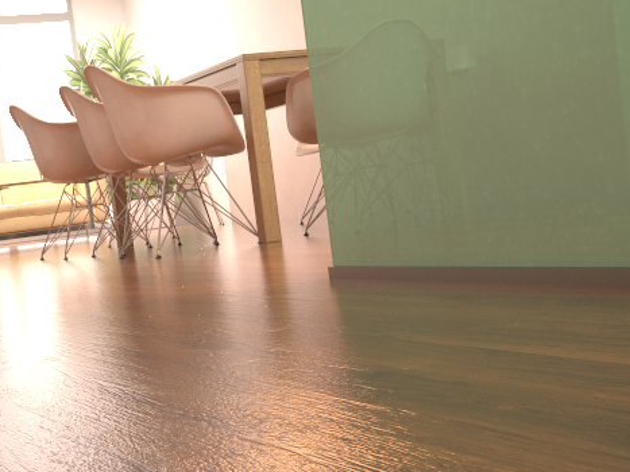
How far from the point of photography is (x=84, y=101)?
5708 millimetres

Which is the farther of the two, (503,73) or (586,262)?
(503,73)

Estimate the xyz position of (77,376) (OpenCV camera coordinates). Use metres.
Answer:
(-0.32, 0.19, 1.57)

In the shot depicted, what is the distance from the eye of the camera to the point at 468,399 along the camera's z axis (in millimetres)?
1102

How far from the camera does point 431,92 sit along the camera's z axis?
2290mm

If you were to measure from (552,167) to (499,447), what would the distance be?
1.16 m

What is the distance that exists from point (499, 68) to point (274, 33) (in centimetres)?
666

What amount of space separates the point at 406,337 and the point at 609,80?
0.57 m

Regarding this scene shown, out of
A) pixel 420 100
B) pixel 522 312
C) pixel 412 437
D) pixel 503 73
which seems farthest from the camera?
pixel 420 100

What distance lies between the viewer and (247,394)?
1272 millimetres

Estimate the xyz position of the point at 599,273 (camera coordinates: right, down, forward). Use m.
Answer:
(0.45, 0.06, 1.92)

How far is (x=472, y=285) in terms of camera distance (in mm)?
2177

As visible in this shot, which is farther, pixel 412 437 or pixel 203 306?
pixel 203 306

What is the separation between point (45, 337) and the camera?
2.15m

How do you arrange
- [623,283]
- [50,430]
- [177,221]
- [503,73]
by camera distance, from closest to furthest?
[50,430]
[623,283]
[503,73]
[177,221]

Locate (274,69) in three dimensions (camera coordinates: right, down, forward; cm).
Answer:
(-18, -72, 517)

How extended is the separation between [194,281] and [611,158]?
61.9 inches

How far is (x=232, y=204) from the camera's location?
9676 millimetres

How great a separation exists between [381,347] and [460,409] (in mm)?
453

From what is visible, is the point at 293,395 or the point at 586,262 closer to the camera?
the point at 293,395

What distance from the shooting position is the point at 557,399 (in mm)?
1056

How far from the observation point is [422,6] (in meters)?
2.28

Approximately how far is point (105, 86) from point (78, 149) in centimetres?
124
